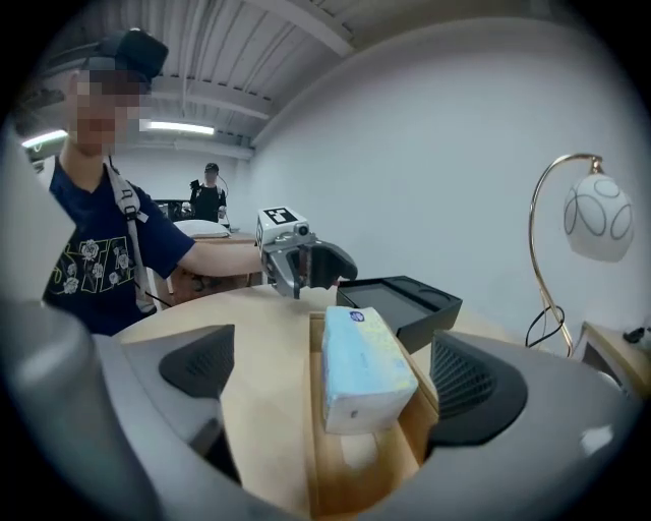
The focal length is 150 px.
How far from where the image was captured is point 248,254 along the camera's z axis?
0.408 meters

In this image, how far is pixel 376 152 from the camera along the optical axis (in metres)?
0.953

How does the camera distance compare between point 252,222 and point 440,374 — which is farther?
point 252,222

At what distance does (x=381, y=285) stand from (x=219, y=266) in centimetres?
48.9

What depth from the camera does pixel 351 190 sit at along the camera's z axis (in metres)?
1.174

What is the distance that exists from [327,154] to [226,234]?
4.387 ft

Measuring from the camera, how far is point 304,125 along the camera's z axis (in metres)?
1.471

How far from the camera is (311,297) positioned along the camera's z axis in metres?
0.476

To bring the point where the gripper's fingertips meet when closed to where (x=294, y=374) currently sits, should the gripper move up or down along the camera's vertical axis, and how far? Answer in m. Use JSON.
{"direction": "down", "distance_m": 0.135}

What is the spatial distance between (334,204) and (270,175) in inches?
59.04

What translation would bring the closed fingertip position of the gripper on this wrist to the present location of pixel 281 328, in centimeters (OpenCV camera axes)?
(-9.6, 10.3, 21.1)

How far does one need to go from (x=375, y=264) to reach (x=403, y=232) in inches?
12.08

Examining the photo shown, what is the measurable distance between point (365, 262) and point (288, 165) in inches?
62.30

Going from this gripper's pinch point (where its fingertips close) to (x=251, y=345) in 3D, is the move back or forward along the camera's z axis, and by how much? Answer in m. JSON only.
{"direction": "forward", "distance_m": 0.145}

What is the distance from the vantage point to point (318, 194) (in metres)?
1.445

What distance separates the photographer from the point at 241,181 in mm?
3000

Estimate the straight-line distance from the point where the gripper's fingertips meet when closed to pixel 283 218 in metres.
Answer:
0.251

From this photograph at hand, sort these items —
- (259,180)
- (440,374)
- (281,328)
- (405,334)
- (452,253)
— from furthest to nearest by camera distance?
(259,180), (452,253), (281,328), (405,334), (440,374)

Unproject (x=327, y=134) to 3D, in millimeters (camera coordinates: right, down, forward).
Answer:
(-3, -1199, 1257)

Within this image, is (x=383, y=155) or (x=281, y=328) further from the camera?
(x=383, y=155)

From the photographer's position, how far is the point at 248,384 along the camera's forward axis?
0.579 ft

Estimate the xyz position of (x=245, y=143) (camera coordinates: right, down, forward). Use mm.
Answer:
(-1834, -2570, 2742)

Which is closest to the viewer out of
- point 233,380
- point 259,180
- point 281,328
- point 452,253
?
point 233,380

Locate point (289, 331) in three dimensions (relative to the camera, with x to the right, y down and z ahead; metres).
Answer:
(-0.083, 0.160, 0.313)

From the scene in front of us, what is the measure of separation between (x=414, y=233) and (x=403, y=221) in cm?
10.8

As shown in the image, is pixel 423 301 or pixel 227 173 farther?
pixel 227 173

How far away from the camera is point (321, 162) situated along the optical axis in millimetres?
1358
